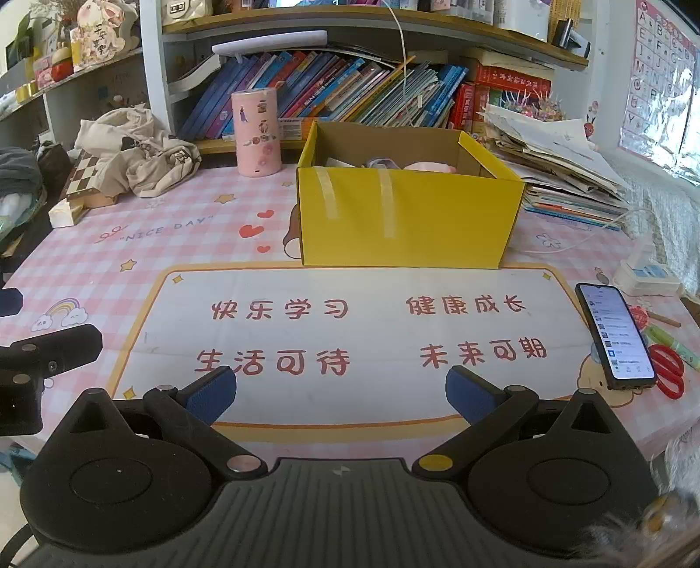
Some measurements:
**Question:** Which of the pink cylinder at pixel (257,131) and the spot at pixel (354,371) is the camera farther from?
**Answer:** The pink cylinder at pixel (257,131).

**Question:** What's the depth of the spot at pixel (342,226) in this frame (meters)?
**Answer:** Approximately 0.334 meters.

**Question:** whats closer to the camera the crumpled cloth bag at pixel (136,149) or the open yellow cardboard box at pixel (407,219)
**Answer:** The open yellow cardboard box.

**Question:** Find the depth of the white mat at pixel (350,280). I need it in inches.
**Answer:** Approximately 14.0 inches.

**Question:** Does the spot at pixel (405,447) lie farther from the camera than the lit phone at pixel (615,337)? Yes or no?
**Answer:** No.

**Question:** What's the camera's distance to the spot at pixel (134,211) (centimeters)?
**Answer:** Approximately 49.3 centimeters.

